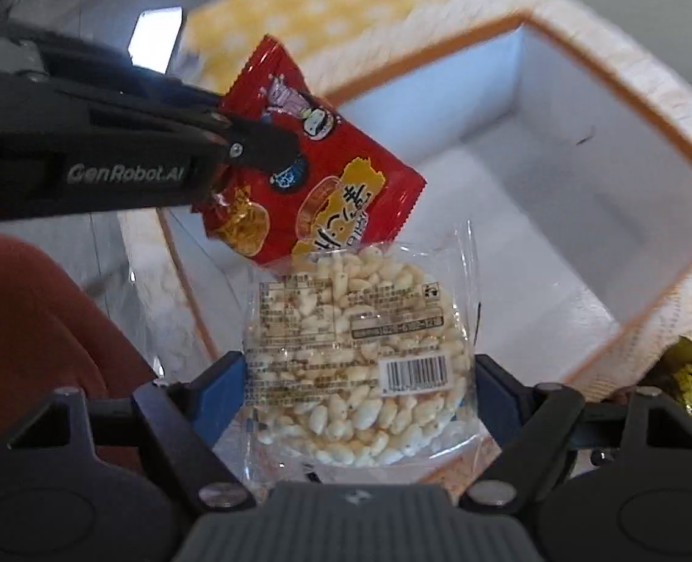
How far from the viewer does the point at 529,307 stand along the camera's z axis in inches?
11.99

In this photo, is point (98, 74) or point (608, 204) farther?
point (608, 204)

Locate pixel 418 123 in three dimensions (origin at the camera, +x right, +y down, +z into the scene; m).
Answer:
(0.055, -0.120, 0.333)

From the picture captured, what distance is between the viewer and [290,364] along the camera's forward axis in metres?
0.127

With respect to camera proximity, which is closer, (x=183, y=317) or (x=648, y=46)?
(x=183, y=317)

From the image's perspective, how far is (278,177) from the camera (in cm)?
20.4

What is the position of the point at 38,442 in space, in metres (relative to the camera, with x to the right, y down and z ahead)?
(-0.060, 0.032, 0.070)

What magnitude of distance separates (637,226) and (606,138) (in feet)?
0.239

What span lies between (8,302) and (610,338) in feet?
1.328

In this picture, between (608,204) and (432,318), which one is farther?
(608,204)

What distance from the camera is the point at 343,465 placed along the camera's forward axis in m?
0.122

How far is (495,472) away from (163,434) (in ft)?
0.183

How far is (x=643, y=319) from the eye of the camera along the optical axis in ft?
0.930

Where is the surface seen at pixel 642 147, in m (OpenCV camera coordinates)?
(0.198, -0.087, 0.251)

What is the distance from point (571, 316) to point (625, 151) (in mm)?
124

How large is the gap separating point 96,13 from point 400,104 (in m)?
2.025

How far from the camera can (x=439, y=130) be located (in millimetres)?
351

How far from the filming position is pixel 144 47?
1.373ft

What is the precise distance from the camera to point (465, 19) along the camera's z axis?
1.476ft

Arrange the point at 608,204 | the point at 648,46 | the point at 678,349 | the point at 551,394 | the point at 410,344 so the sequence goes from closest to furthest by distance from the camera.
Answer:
the point at 551,394
the point at 410,344
the point at 678,349
the point at 608,204
the point at 648,46

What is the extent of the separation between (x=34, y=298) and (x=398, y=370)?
10.01 inches

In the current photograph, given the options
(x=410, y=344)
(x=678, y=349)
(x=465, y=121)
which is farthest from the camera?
(x=465, y=121)

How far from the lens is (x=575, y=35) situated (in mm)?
415
